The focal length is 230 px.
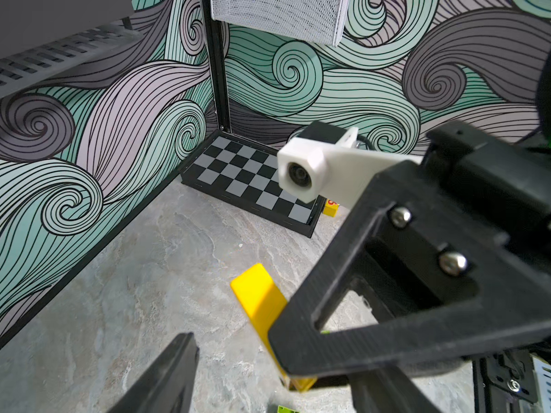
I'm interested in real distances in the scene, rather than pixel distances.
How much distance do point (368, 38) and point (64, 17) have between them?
1.666 ft

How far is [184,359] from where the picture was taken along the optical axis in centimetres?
8.0

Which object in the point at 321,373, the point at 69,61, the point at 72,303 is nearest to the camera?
the point at 321,373

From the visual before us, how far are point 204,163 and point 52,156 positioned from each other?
283 millimetres

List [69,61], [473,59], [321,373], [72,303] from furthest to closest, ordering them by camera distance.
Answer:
1. [473,59]
2. [72,303]
3. [69,61]
4. [321,373]

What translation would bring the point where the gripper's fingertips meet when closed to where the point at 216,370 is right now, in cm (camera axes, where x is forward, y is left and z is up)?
(26.9, 9.2, -19.4)

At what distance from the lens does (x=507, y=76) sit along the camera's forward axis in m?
0.454

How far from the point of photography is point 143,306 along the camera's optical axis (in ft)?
1.355

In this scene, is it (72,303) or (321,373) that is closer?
(321,373)

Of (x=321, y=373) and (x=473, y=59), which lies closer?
(x=321, y=373)

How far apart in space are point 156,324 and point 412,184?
448 mm

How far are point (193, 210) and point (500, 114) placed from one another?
2.270 feet

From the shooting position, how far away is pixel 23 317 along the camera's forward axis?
15.80 inches

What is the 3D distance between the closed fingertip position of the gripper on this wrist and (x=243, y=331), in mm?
346

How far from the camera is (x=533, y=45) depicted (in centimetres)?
41.7

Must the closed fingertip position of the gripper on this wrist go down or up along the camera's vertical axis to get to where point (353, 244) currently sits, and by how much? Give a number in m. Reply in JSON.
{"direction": "up", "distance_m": 0.038}

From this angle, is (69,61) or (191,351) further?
(69,61)

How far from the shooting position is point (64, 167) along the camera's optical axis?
0.404m

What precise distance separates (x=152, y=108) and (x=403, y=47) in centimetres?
55.3

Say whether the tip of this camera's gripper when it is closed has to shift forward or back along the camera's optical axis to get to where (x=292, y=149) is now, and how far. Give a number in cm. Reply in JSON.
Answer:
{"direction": "forward", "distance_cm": 6.4}

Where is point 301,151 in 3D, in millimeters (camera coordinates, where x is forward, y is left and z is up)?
(155, -17, 34)

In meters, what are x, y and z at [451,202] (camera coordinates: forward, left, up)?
(0.092, -0.068, 0.001)

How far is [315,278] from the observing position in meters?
0.086

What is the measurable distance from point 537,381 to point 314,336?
1.859ft

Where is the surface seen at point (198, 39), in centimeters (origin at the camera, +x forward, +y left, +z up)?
(57.5, 19.0, 38.7)

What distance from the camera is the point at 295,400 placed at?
34.8 cm

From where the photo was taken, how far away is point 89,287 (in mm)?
426
